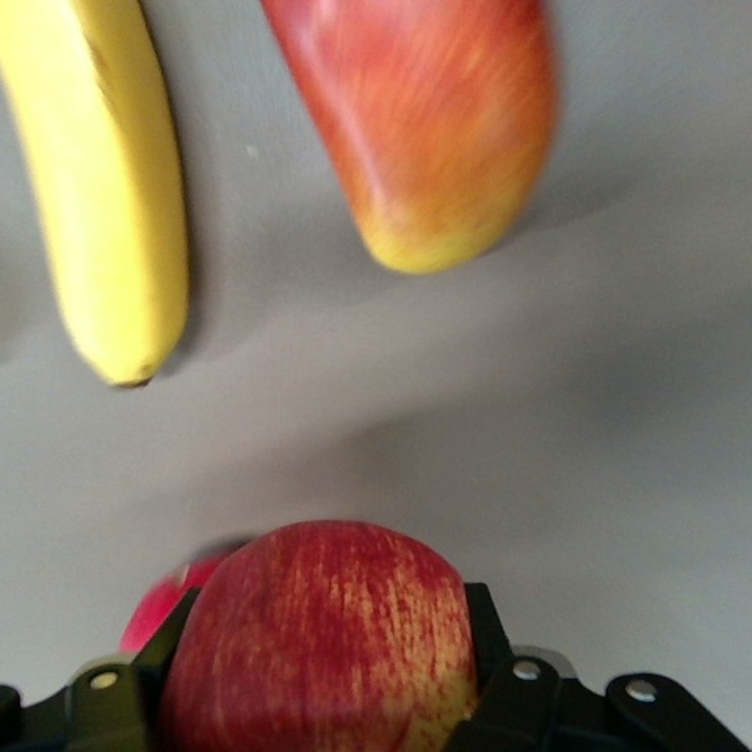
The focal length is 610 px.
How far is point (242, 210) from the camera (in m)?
0.198
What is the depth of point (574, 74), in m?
0.168
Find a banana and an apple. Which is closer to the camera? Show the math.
Banana: pixel (77, 63), depth ≈ 15.3 cm
Apple: pixel (328, 638), depth ≈ 10.9 cm
Comparison: 10.9 < 15.3
Closer to the camera: apple
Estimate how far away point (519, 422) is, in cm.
21.7
